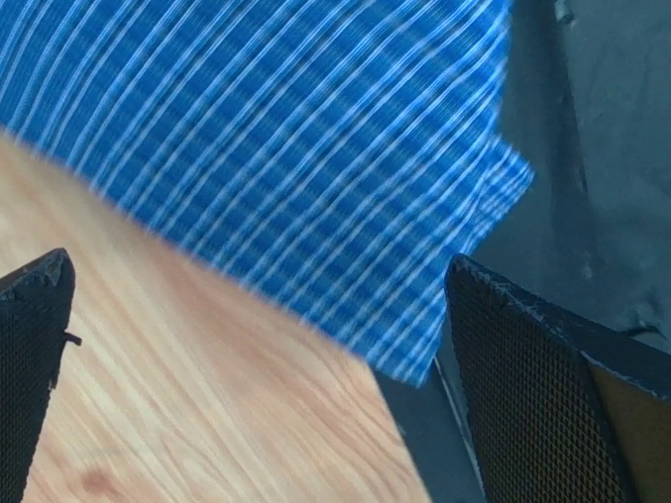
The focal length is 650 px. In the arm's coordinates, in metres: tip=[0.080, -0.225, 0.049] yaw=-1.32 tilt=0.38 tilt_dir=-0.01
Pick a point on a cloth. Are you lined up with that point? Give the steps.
Cloth: pixel (201, 0)
Spot straight below the gripper: (247, 200)
Gap right in the picture: about -0.010 m
Gap up in the picture: about 0.054 m
Picture right, in the arm's axes = (cos(yaw), sin(yaw)) = (cos(-1.32), sin(-1.32)) = (0.248, -0.969)
Picture up, in the arm's axes = (-sin(yaw), cos(yaw)) = (0.969, 0.248)
Move = gap right * picture right + gap up * picture up = -0.010 * (0.248, -0.969) + 0.054 * (0.969, 0.248) = (0.050, 0.023) m
Goal = tip + move = (0.080, -0.225) + (0.050, 0.023) = (0.130, -0.202) m
Distance to move = sqrt(0.050^2 + 0.023^2) = 0.055 m
Lined up (within 0.02 m)? 0.055 >= 0.02, so no
